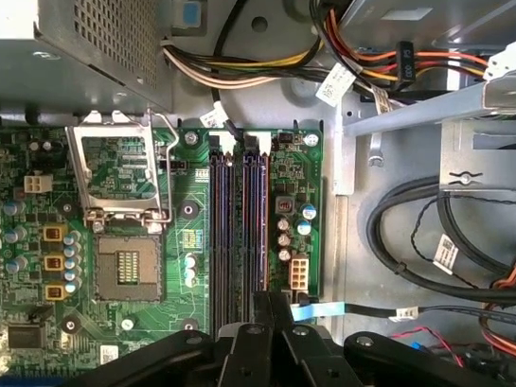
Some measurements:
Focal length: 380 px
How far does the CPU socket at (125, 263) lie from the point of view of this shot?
230 mm
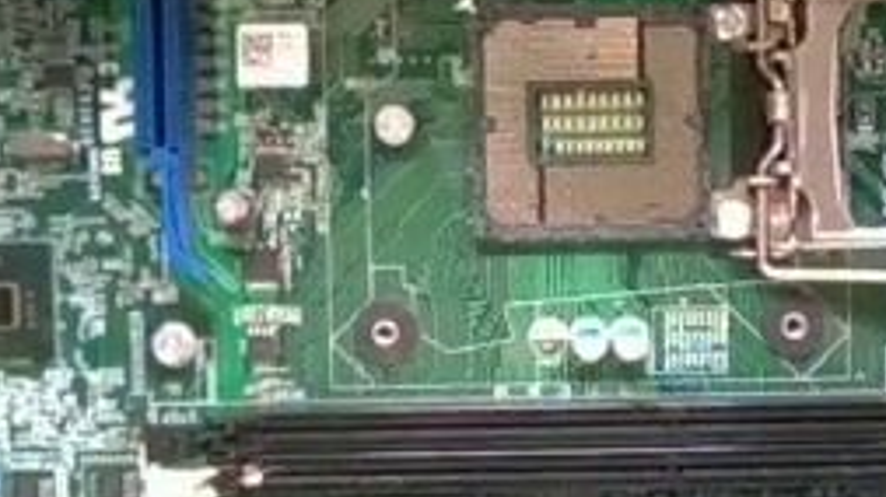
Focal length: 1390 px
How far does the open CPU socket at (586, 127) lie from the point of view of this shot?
251 mm
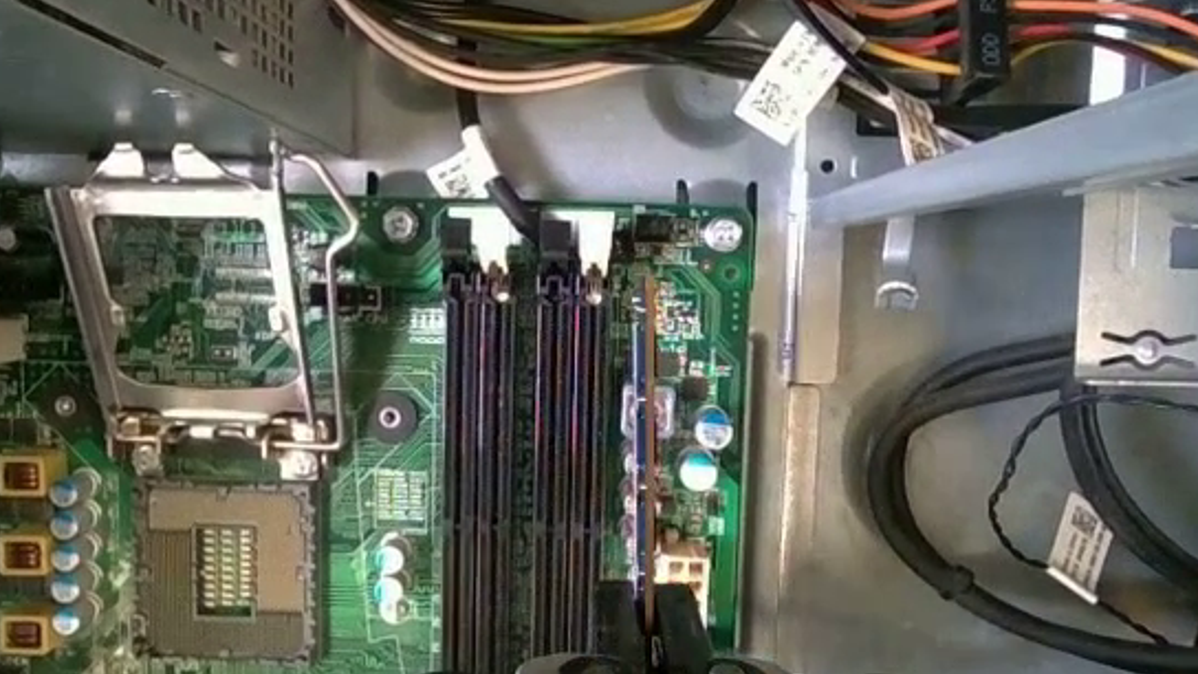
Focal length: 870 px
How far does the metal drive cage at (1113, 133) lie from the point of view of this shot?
81 mm
